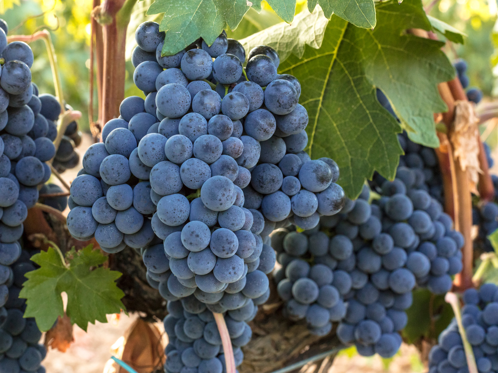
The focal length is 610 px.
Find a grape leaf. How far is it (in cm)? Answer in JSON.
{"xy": [356, 81], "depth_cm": 34.4}
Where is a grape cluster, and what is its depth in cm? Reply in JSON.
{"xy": [369, 264], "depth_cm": 37.3}
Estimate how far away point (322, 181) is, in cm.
26.6
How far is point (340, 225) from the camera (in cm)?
37.3
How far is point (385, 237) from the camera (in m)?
0.370
